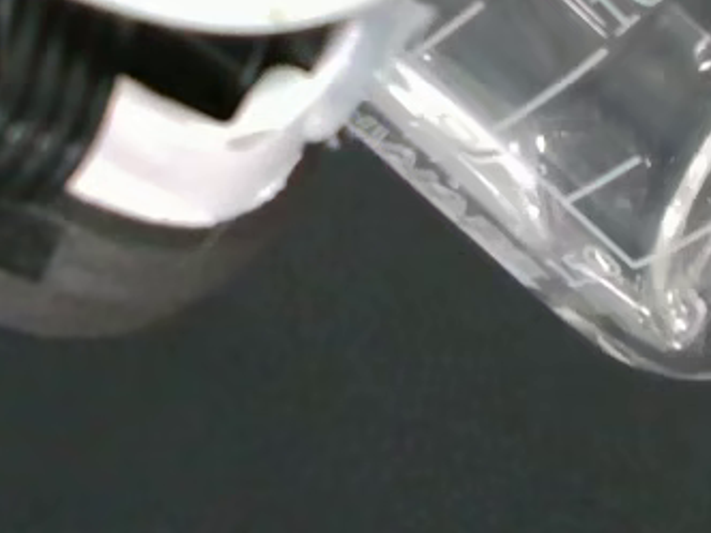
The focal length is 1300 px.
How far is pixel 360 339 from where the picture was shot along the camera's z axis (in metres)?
0.258

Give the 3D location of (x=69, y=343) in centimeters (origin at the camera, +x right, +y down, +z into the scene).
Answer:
(-5.3, 1.4, 24.4)

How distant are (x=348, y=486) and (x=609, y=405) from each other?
0.058m

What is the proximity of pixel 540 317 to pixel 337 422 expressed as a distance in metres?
0.048

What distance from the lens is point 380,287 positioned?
26.1cm

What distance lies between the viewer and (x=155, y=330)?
249 mm

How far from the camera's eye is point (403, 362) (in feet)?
0.849

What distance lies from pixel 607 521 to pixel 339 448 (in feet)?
0.188

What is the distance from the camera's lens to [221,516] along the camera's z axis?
0.244 metres

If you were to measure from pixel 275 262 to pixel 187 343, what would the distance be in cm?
2.4

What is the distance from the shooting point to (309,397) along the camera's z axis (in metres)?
0.253

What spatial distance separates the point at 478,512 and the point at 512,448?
1.5cm

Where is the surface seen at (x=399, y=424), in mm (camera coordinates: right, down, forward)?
(9, 31, 256)

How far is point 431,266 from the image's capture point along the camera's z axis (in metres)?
0.264

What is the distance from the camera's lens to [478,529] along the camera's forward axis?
0.255m

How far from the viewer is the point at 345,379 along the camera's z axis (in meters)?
0.255

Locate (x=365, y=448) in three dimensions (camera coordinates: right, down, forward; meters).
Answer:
(0.002, 0.036, 0.254)

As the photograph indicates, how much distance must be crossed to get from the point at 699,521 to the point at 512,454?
4.2 cm
